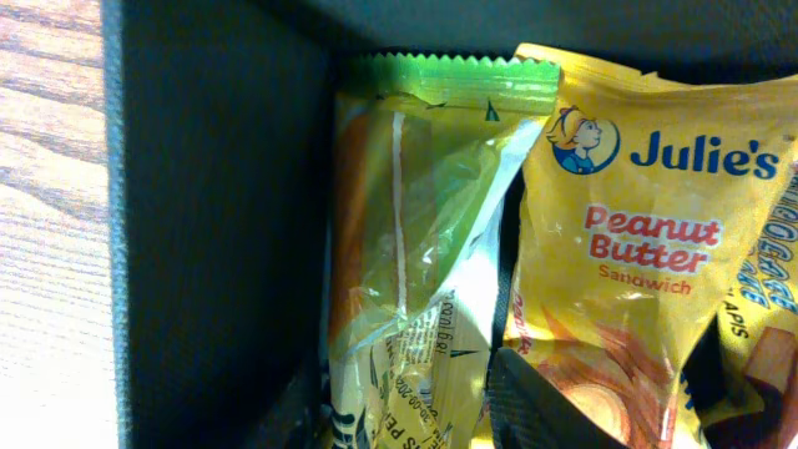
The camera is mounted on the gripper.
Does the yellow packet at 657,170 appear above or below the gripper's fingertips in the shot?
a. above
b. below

a

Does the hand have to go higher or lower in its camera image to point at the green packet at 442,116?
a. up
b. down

a

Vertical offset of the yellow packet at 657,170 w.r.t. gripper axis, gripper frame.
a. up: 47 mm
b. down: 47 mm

a

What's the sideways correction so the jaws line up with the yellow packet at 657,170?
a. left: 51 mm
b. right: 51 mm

b

